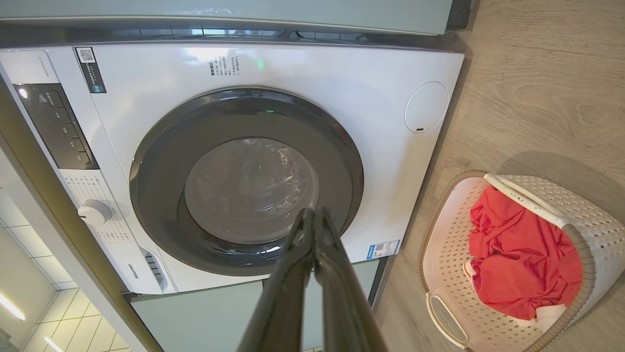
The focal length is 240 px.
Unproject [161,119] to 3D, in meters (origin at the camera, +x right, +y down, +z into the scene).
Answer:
(-0.261, -0.097, 0.420)

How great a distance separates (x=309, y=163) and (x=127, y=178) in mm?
372

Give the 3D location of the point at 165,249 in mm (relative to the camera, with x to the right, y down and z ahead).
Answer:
(-326, 170, 537)

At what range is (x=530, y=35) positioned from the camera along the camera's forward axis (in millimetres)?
396

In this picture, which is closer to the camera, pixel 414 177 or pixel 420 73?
pixel 420 73

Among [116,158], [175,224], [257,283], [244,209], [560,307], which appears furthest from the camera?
[257,283]

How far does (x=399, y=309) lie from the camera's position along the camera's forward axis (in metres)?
0.873

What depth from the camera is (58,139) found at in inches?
16.52

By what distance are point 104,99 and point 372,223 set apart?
66.4 cm

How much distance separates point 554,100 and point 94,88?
0.758 meters

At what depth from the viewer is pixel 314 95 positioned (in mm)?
467

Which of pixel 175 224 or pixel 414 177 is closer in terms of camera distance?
pixel 175 224

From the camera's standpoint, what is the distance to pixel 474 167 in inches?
20.86

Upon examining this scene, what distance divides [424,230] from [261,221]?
47.0 centimetres

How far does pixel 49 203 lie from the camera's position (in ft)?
1.489

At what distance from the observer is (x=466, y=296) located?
1.533 ft

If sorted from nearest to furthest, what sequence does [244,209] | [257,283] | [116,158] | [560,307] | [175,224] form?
1. [560,307]
2. [116,158]
3. [175,224]
4. [244,209]
5. [257,283]

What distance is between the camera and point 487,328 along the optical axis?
0.417 meters

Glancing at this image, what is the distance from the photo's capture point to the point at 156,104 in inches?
16.53

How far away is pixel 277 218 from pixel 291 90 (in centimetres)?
32.6

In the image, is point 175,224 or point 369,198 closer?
point 175,224

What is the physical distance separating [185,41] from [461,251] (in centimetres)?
66.0

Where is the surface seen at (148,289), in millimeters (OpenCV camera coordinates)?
(-438, 311, 639)
